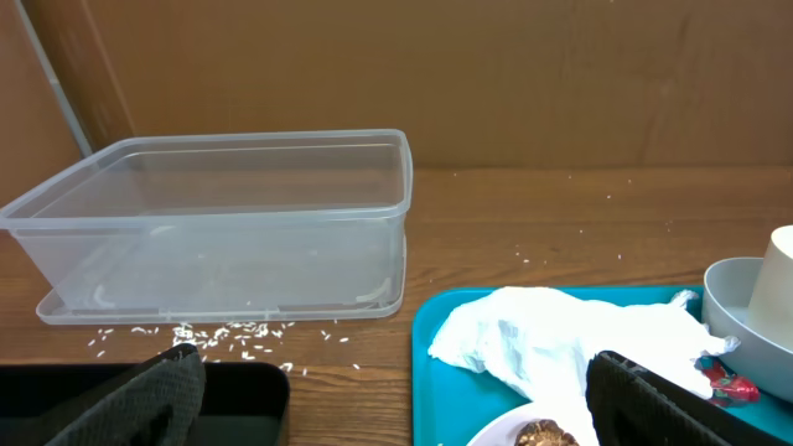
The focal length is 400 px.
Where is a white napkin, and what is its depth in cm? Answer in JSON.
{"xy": [527, 335], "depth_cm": 26.4}
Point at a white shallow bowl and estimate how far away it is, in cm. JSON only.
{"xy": [761, 359], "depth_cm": 25.1}
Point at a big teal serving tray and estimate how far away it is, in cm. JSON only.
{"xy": [461, 397], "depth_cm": 26.9}
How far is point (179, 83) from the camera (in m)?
0.575
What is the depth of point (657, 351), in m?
0.244
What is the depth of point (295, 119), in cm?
59.2
